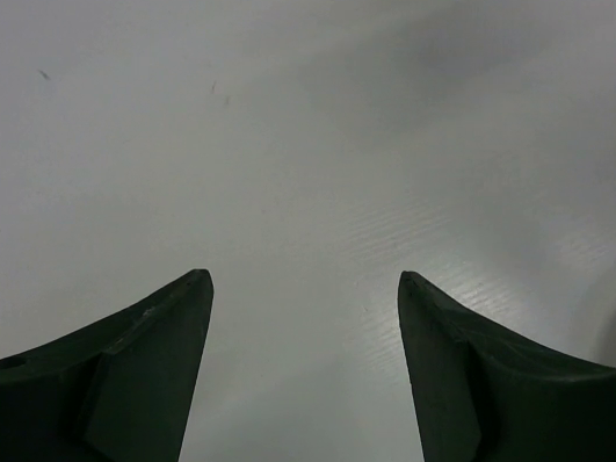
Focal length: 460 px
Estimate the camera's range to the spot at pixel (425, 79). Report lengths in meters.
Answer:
around 0.328 meters
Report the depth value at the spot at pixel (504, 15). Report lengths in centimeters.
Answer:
around 34.4 centimeters
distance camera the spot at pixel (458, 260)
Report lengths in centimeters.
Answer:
around 27.9 centimeters
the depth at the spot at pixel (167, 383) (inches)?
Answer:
around 4.5 inches
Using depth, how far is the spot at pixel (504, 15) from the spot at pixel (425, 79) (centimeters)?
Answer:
around 8.8 centimeters
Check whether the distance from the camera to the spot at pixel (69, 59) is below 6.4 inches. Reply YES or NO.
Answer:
NO
